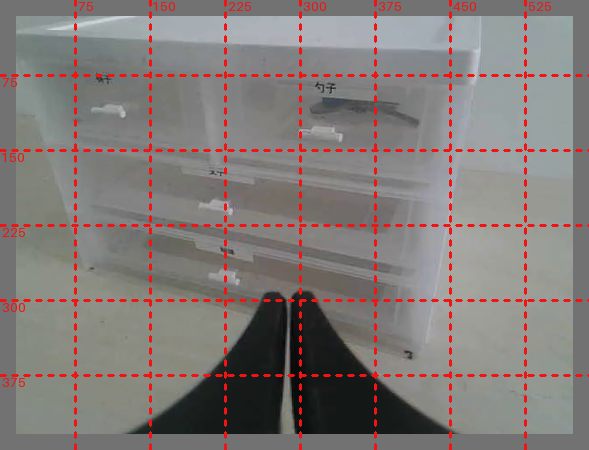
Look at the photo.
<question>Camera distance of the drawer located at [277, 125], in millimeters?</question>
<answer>311</answer>
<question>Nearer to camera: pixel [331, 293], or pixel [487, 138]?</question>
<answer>pixel [331, 293]</answer>
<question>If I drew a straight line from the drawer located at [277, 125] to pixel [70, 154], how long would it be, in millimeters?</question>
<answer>223</answer>
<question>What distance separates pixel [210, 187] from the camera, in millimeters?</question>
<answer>370</answer>
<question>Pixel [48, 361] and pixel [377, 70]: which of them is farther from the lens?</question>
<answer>pixel [48, 361]</answer>
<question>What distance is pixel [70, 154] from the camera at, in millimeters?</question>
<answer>411</answer>
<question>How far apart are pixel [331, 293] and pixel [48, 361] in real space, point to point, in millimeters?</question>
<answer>234</answer>
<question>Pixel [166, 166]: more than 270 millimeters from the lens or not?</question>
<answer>Yes.</answer>
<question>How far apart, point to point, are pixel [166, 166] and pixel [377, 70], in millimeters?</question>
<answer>209</answer>
